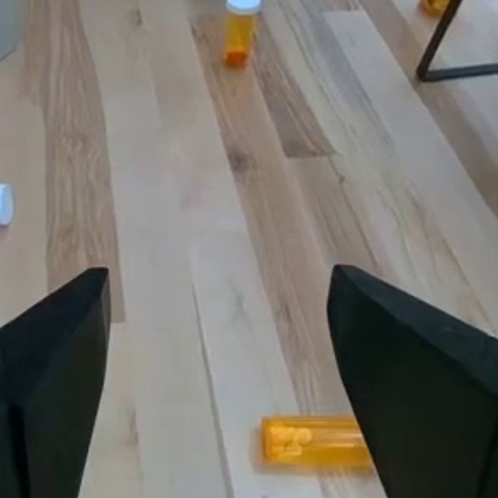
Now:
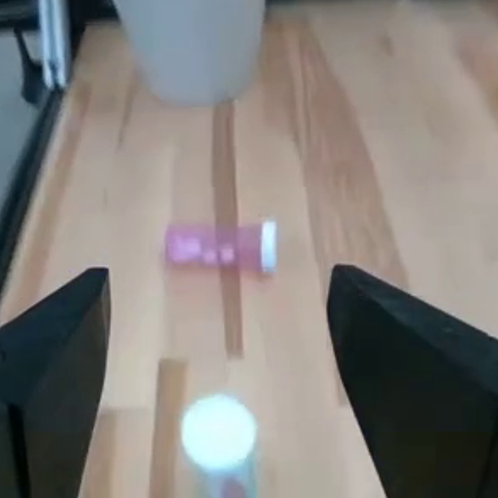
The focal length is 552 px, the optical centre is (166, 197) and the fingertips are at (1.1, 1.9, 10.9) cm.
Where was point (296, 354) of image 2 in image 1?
[18, 294]
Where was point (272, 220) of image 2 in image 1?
[6, 181]
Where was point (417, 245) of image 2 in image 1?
[129, 197]
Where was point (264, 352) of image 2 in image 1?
out of view
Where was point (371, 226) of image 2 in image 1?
[95, 183]
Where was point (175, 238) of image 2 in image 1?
out of view
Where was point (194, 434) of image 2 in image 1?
out of view
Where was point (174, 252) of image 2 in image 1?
out of view
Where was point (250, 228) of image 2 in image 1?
out of view
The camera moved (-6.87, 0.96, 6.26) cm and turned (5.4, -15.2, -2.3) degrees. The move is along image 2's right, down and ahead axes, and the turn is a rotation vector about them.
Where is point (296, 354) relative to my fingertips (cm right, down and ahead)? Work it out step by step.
Same point in image 1: (18, 294)
Lens distortion: small
Corrected for the turn = (18, 294) rotated by (-5.4, 15.2, 2.3) degrees = (162, 341)
Disparity in x = 162 - 296 = -134 px
Pixels from centre = 162 - 166 = -4 px
Depth = (focal length * move right - pixels from centre * move ahead) / disparity = (552 * (-6.87) - (-4) * 6.26) / (-134) = (-3792.24 - (-25.04)) / (-134) = -3767.2 / (-134) = 28.1 cm
Right of the camera = (x - centre x) * depth / focal length = (296 - 166) * 28.1 / 552 = 6.6 cm
Down from the camera = (y - centre y) * depth / focal length = (354 - 197) * 28.1 / 552 = 8.0 cm
Offset = (right, down, depth) - fingertips = (6.6, 8.0, 28.1) - (1.1, 1.9, 10.9) = (5.5, 6.1, 17.2) cm
Between the fingers? no
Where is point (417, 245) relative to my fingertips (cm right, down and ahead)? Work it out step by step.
Same point in image 1: (129, 197)
Lens distortion: small
Corrected for the turn = (129, 197) rotated by (-5.4, 15.2, 2.3) degrees = (276, 251)
Disparity in x = 276 - 417 = -141 px
Pixels from centre = 276 - 166 = 110 px
Depth = (focal length * move right - pixels from centre * move ahead) / disparity = (552 * (-6.87) - 110 * 6.26) / (-141) = (-3792.24 - 688.6) / (-141) = -4480.84 / (-141) = 31.8 cm
Right of the camera = (x - centre x) * depth / focal length = (417 - 166) * 31.8 / 552 = 14.5 cm
Down from the camera = (y - centre y) * depth / focal length = (245 - 197) * 31.8 / 552 = 2.8 cm
Offset = (right, down, depth) - fingertips = (14.5, 2.8, 31.8) - (1.1, 1.9, 10.9) = (13.4, 0.9, 20.9) cm
Between the fingers? no
